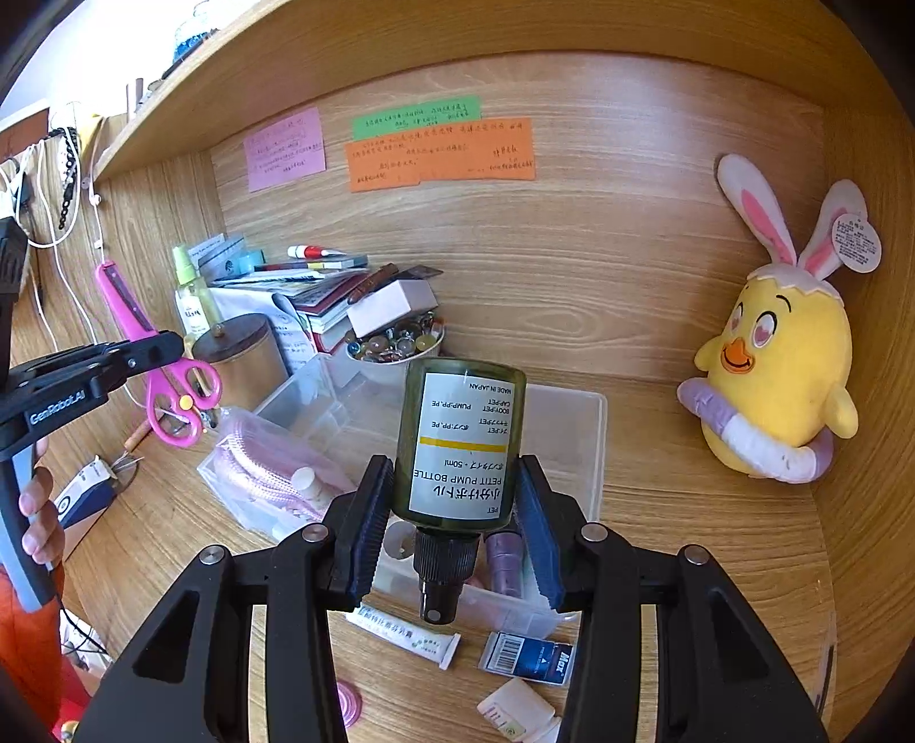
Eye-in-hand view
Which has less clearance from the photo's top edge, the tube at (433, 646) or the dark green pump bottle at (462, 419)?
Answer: the dark green pump bottle
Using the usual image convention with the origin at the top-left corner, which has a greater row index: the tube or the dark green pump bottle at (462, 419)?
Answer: the tube
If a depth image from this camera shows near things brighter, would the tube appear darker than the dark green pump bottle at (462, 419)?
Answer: yes
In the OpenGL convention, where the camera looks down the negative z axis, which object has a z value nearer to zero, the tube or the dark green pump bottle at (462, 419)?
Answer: the dark green pump bottle
